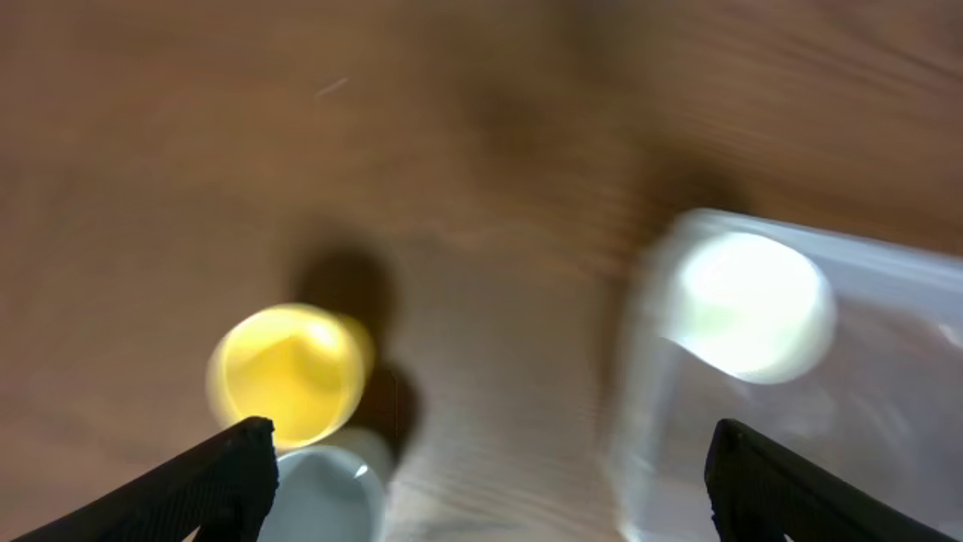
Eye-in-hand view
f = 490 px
> So, the container at 864,413 or the white cup at 333,475, which would you say is closer to the gripper's fingertips?
the white cup
> one word, left or right: which side of the container at 864,413 is the yellow cup at 289,368 on in the picture?
left
> To place the white cup at 333,475 at the yellow cup at 289,368, would a person move it down or up in the picture?
up
> Does 50 cm of forward motion undershoot the yellow cup at 289,368, in terms of where the gripper's fingertips end up? (Y/N)
N
